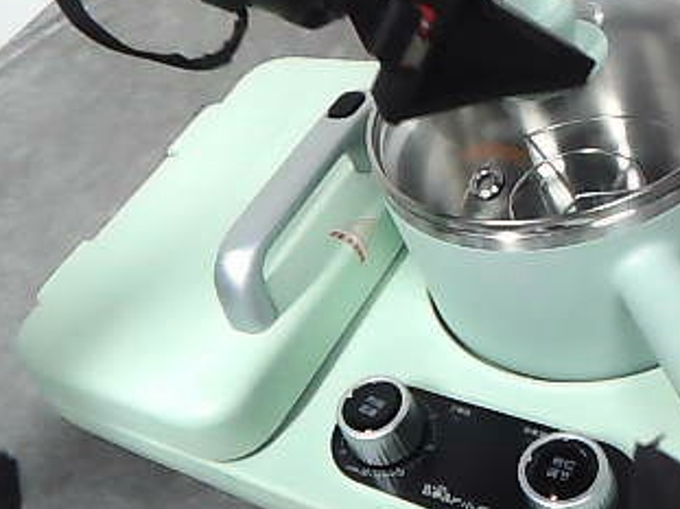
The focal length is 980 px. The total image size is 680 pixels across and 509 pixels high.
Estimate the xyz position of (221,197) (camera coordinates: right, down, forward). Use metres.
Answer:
(-0.064, -0.031, 0.532)

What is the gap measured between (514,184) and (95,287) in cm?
23.0

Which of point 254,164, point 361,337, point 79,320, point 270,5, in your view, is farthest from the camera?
point 254,164

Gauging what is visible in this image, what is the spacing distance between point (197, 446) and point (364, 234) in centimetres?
12.6

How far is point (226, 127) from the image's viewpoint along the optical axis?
0.58m

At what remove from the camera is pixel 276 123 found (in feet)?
1.85

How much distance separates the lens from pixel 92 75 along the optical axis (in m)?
0.90

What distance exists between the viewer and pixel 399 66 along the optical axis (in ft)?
1.17

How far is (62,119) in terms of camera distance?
33.75 inches

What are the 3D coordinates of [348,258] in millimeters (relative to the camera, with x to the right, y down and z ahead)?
(4, 2, 469)

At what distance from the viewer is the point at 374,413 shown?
409 mm

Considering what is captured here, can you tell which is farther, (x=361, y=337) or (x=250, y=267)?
(x=361, y=337)

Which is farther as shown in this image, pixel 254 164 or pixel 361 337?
pixel 254 164

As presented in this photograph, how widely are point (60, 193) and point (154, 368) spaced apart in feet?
1.17

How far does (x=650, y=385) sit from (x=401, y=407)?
99mm

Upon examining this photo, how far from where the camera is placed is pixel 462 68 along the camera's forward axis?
0.37 m

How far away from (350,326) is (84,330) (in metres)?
0.14

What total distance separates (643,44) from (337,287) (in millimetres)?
173

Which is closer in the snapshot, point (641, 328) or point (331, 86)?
point (641, 328)

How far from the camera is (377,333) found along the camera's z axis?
1.532 feet

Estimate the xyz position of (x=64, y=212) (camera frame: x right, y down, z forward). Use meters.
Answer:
(-0.210, -0.032, 0.747)

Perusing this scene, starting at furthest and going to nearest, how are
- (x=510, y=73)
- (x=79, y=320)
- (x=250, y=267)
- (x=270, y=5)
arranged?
1. (x=79, y=320)
2. (x=250, y=267)
3. (x=510, y=73)
4. (x=270, y=5)

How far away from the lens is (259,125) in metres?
0.57
